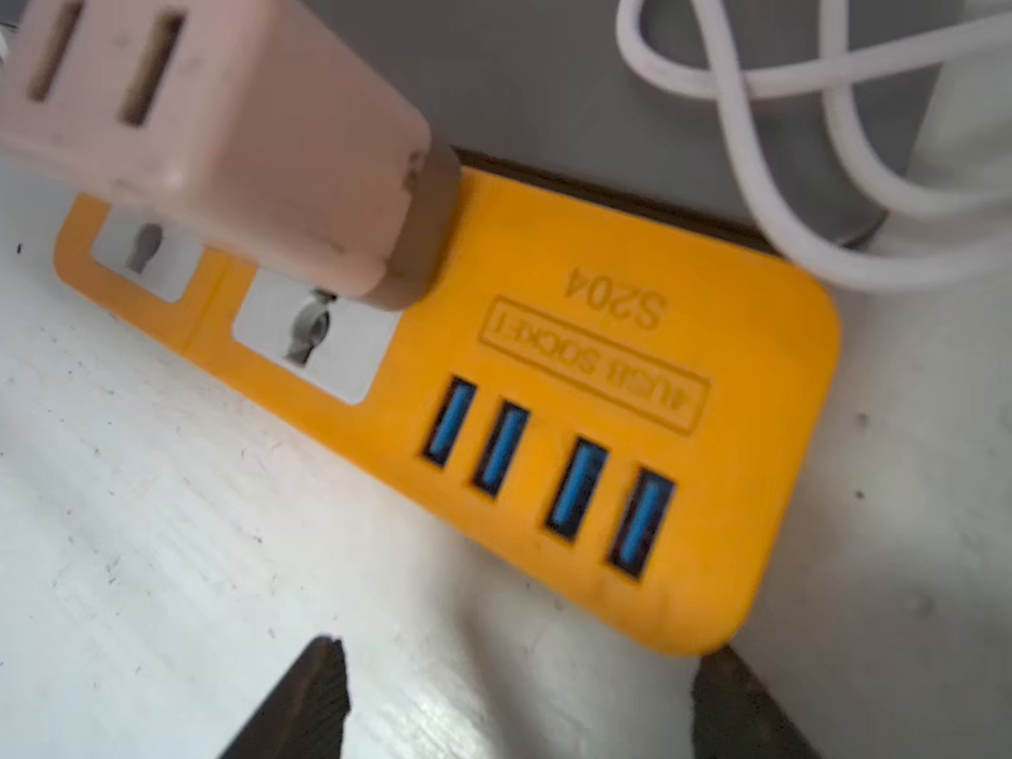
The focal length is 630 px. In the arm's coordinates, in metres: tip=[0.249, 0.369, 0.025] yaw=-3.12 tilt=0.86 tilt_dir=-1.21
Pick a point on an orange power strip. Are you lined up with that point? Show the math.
Orange power strip: pixel (592, 401)
Spot straight below the gripper: (539, 658)
Error right in the image ≈ 0.017 m
Error up in the image ≈ 0.036 m
Image right, in the arm's axes = (cos(yaw), sin(yaw)) = (cos(-3.12), sin(-3.12)) = (-1.000, -0.022)
Image up, in the arm's axes = (-sin(yaw), cos(yaw)) = (0.022, -1.000)
Move = error right × image right + error up × image up = 0.017 × (-1.000, -0.022) + 0.036 × (0.022, -1.000) = (-0.016, -0.036) m
Goal = tip + move = (0.249, 0.369) + (-0.016, -0.036) = (0.233, 0.333) m
Distance to move = √((-0.016)² + (-0.036)²) = 0.039 m
Lined up (within 0.02 m)? 0.039 ≥ 0.02, so no
